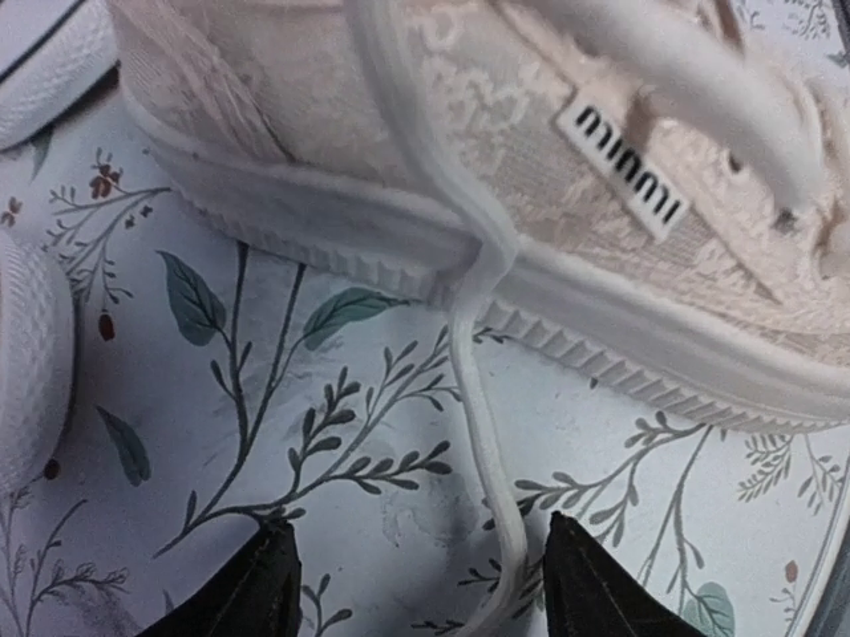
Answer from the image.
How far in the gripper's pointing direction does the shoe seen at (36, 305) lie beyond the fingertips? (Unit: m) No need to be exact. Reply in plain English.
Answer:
Something like 0.01 metres.
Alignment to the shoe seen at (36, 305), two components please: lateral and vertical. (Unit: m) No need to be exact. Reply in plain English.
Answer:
Just 0.09 metres left and 0.05 metres up.
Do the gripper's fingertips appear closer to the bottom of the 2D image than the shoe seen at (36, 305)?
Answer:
Yes.
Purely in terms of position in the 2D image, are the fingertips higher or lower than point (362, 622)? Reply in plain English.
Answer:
In the 2D image, the fingertips appear higher than point (362, 622).
